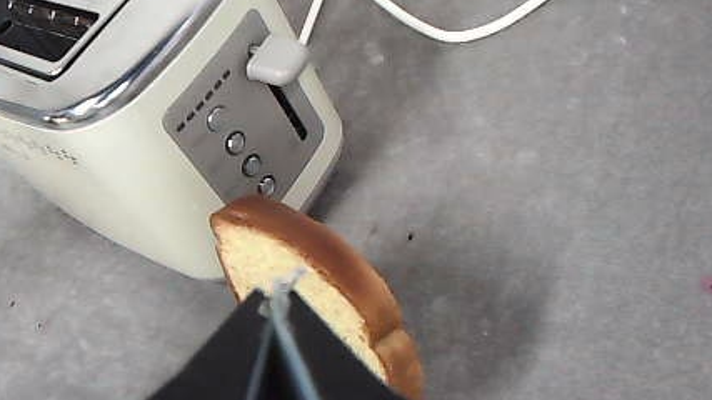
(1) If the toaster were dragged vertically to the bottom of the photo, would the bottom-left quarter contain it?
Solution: Yes
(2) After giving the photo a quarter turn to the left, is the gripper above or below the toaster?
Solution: Above
